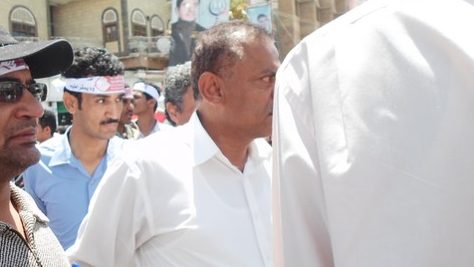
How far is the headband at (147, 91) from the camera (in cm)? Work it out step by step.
Endpoints: (133, 84), (160, 96)
Real size ≈ 19.6 cm
Size in the image = sqrt((160 - 133)^2 + (96 - 84)^2) = 30 px
Focal length ≈ 460 px
Distance = focal length * real size / size in the image = 460 * 19.6 / 30 = 300.5 cm
